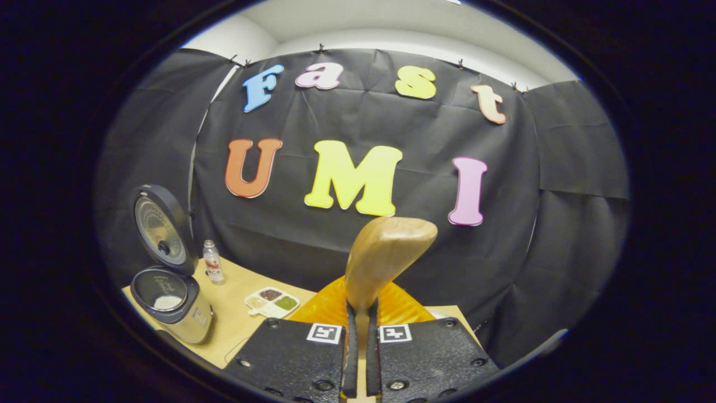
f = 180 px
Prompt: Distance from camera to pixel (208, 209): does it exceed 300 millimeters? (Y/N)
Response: Y

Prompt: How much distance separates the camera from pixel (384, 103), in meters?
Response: Roughly 0.693 meters

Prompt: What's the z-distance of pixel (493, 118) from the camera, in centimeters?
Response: Roughly 62.0 centimeters

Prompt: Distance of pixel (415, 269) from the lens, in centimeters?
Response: Roughly 68.7 centimeters

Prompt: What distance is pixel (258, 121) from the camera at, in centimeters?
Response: Roughly 69.0 centimeters

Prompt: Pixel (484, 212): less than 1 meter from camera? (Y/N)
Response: Y

